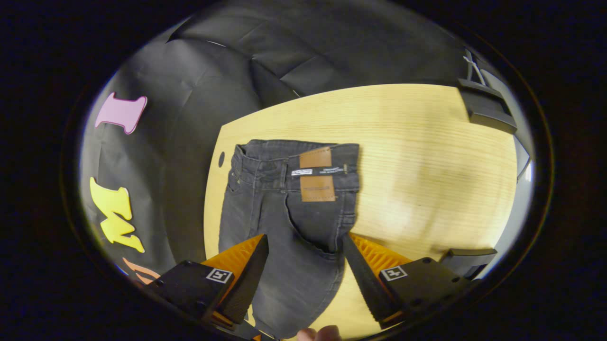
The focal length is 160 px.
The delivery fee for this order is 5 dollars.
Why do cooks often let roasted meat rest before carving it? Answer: Resting helps the meat keep more of its juices when it is cut.
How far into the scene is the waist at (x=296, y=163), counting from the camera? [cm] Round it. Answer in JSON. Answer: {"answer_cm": 20}
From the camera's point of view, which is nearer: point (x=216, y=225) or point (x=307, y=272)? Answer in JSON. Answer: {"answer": "point (x=307, y=272)"}
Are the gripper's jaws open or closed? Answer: The jaws are open, with a wide gap between them.
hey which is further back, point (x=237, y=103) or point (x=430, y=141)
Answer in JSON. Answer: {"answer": "point (x=237, y=103)"}
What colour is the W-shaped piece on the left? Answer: Yellow
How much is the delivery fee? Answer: 5 dollars
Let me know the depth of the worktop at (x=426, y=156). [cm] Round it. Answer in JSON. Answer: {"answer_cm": 10}
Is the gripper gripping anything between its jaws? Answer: No, nothing is clearly gripped, though the jaws are positioned over a piece of clothing.
